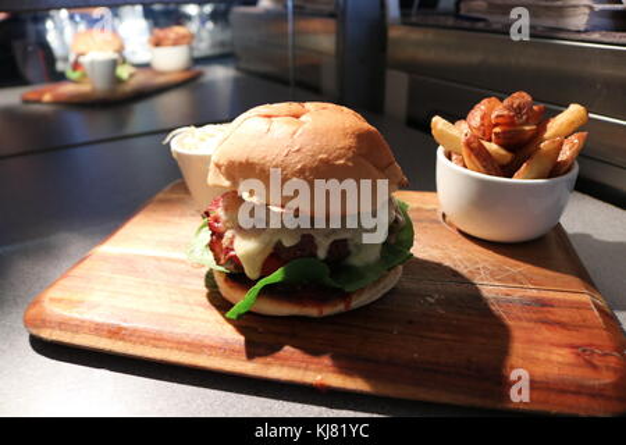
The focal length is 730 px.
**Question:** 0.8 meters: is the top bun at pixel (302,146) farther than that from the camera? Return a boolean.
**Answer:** false

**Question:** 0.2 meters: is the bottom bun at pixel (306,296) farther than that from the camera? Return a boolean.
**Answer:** true

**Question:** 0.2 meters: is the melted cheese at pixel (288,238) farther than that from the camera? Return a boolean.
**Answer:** true

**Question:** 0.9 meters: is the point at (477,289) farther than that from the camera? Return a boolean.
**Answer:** false

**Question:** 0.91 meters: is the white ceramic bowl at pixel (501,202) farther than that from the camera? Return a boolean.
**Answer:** false

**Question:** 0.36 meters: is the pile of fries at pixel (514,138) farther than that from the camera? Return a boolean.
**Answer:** true

